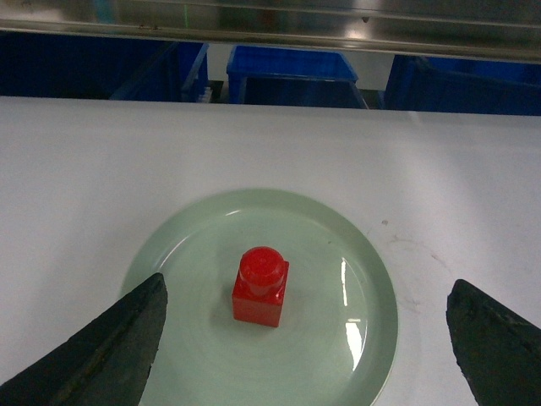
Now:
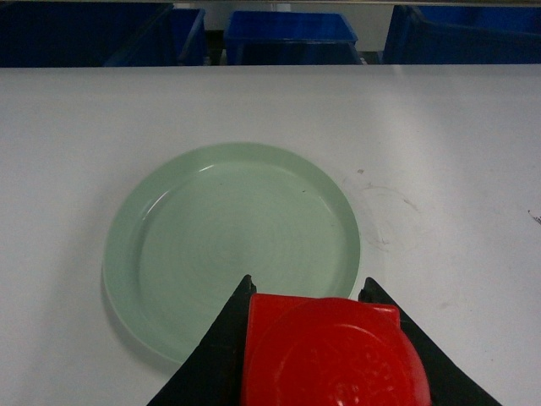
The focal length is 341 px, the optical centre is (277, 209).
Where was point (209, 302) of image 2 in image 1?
[230, 370]
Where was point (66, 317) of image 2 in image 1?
hidden
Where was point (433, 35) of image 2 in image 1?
[438, 81]
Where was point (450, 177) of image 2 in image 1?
[477, 231]
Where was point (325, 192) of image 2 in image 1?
[352, 245]
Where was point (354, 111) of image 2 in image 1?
[374, 157]
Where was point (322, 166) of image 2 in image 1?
[345, 215]
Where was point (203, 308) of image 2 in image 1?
[224, 377]
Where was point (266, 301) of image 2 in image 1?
on the gripper
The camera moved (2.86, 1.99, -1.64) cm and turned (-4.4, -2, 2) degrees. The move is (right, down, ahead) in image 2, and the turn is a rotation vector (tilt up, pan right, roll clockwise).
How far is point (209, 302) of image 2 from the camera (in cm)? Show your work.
In image 1: (230, 370)
Lens distortion: small
Corrected for the turn = (230, 370) rotated by (4.4, 2, -2) degrees = (248, 340)
Parallax in x = 248 - 209 = 39 px
Pixels from centre = 248 - 277 = -29 px
Depth = (focal length * move right - pixels from centre * move ahead) / parallax = (341 * 2.86 - (-29) * (-1.64)) / 39 = (975.26 - 47.56) / 39 = 927.7 / 39 = 23.8 cm
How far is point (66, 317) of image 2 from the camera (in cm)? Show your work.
In image 1: hidden, so can't triangulate
Depth ~ 22.6 cm
